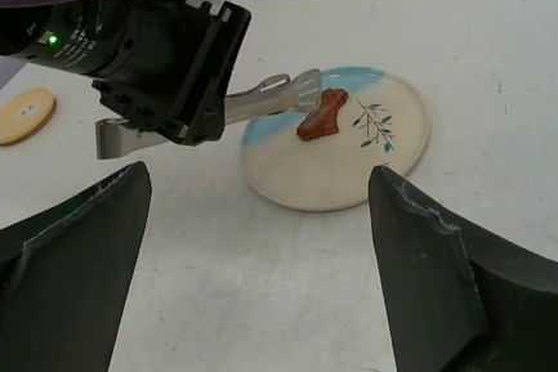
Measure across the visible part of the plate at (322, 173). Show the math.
Actual size ~ 20.5 cm
Opposite edges: (261, 193), (414, 90)
Apparent size = sqrt((414 - 261)**2 + (193 - 90)**2) = 184 px
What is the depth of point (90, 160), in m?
0.665
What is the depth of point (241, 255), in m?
0.480
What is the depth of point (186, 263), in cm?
49.5
